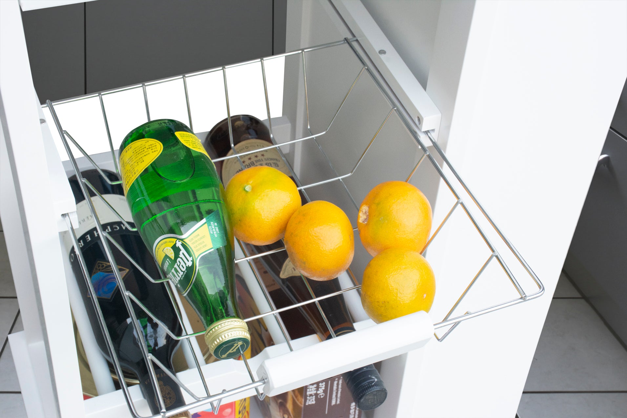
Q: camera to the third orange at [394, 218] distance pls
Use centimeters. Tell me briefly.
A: Maybe 69.9cm.
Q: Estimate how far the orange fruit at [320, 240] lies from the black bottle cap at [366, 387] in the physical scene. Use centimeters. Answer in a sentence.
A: My estimate is 13.6cm.
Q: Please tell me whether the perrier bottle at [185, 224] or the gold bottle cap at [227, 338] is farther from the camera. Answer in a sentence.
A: The perrier bottle is more distant.
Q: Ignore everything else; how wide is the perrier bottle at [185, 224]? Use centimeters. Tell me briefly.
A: Looks like 7.5cm.
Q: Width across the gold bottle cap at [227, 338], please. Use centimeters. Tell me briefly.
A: Maybe 3.2cm.
